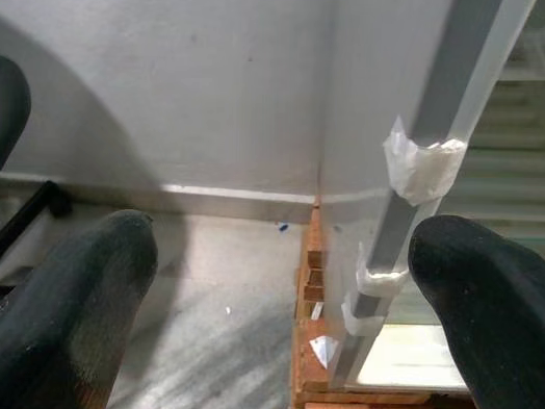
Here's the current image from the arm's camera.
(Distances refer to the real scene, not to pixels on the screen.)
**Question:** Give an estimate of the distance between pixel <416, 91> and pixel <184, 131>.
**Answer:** The distance is about 67.0 cm.

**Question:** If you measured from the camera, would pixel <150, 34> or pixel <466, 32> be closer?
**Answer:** Pixel <466, 32> is in front.

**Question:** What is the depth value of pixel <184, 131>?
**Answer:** About 81.2 cm.

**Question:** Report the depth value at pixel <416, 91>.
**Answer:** Looks like 19.1 cm.

